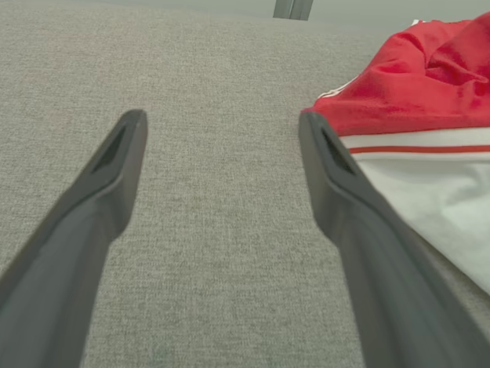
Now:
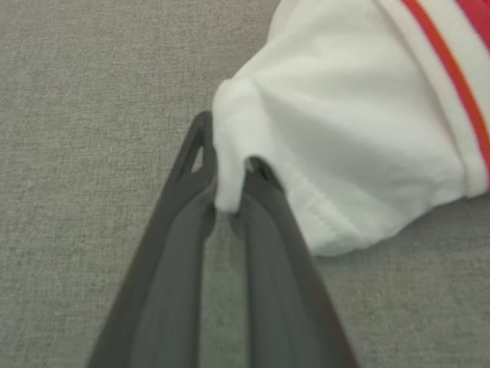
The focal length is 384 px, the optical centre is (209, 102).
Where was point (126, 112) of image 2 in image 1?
[33, 175]
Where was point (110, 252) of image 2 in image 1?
[0, 274]
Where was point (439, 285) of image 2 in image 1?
[225, 304]
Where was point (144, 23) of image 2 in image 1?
[61, 111]
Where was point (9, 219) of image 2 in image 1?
out of view
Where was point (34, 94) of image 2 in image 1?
out of view
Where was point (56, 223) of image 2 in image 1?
out of view
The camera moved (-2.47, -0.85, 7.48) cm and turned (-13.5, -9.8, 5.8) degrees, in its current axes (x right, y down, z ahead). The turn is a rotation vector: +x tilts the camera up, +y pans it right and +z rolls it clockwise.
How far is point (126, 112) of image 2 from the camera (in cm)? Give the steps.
In image 1: (33, 175)
Lens distortion: small
Corrected for the turn = (33, 175) rotated by (13.5, 9.8, -5.8) degrees = (113, 95)
Shift in y = 95 - 112 = -17 px
Pixels from centre = 95 - 102 = -7 px
Depth = (focal length * move down - pixels from centre * move ahead) / shift = (384 * (-0.85) - (-7) * 7.48) / (-17) = (-326.4 - (-52.36)) / (-17) = -274.04 / (-17) = 16.1 cm
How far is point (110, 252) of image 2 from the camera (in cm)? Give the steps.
In image 1: (0, 274)
Lens distortion: small
Corrected for the turn = (0, 274) rotated by (13.5, 9.8, -5.8) degrees = (102, 180)
Shift in y = 180 - 252 = -72 px
Pixels from centre = 180 - 102 = 78 px
Depth = (focal length * move down - pixels from centre * move ahead) / shift = (384 * (-0.85) - 78 * 7.48) / (-72) = (-326.4 - 583.44) / (-72) = -909.84 / (-72) = 12.6 cm
